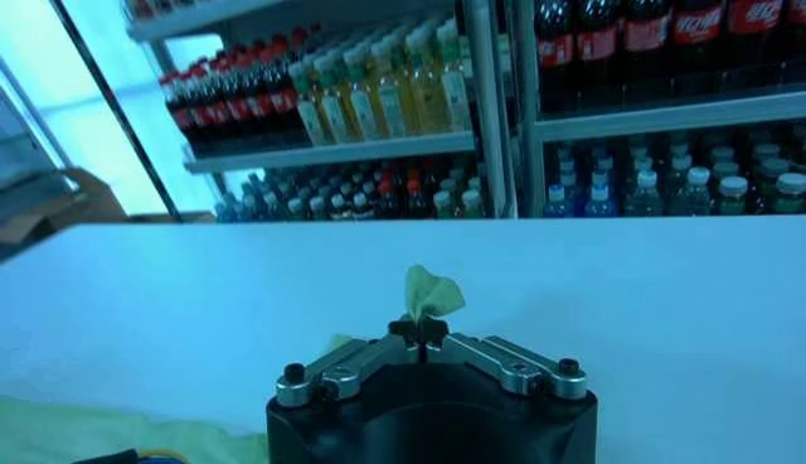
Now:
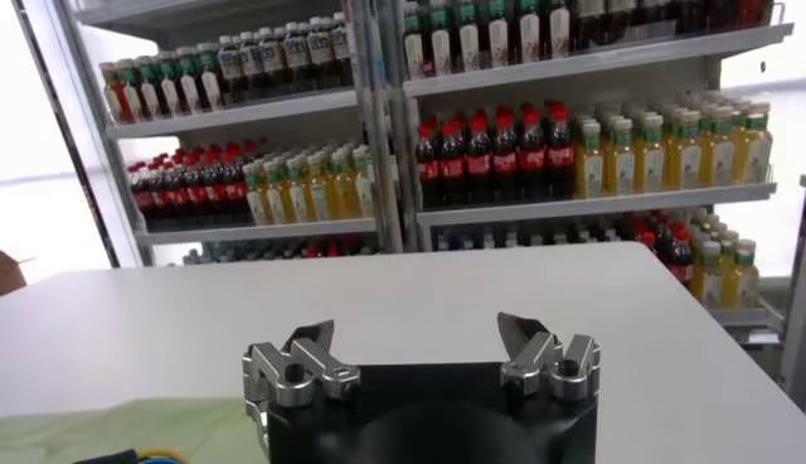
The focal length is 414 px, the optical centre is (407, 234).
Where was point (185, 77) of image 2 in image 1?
out of view
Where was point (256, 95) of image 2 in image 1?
out of view
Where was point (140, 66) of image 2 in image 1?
out of view
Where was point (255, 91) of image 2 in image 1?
out of view
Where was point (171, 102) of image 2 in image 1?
out of view
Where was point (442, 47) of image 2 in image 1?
out of view
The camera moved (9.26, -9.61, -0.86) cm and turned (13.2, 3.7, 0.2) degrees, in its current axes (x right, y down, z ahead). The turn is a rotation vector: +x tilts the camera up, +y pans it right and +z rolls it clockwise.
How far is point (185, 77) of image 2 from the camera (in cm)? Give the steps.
In image 1: out of view, so can't triangulate
Depth by eye ≈ 113.5 cm
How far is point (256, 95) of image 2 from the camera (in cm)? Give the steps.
In image 1: out of view, so can't triangulate
Depth by eye ≈ 113.4 cm
